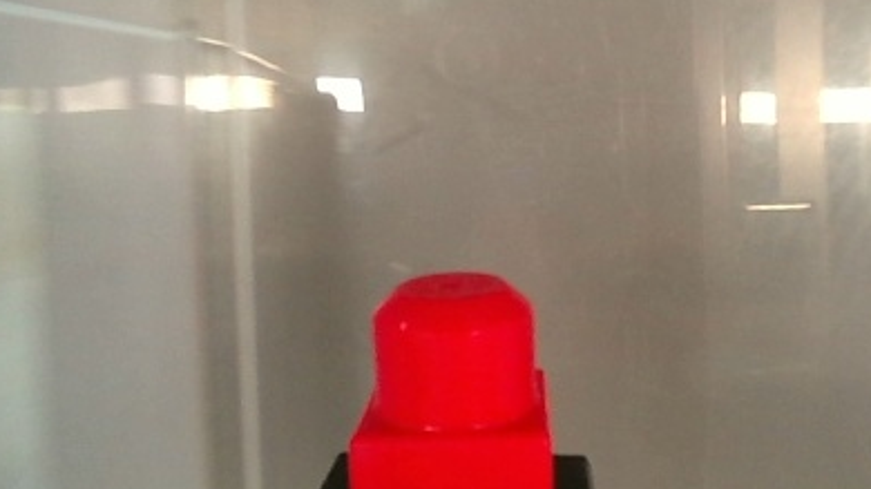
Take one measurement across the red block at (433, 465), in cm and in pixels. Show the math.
Physical span ≈ 3.1 cm
Endpoints: (349, 465), (552, 465)
Apparent span = 552 − 349 = 203 px
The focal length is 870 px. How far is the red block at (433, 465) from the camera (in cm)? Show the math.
Distance = focal length × physical span ÷ apparent span = 870 × 3.1 ÷ 203 = 13.3 cm
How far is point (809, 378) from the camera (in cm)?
24.0
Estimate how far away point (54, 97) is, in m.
0.243
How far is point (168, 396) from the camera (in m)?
0.249
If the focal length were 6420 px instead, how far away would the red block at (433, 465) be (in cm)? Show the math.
Distance = focal length × physical span ÷ apparent span = 6420 × 3.1 ÷ 203 = 98.0 cm
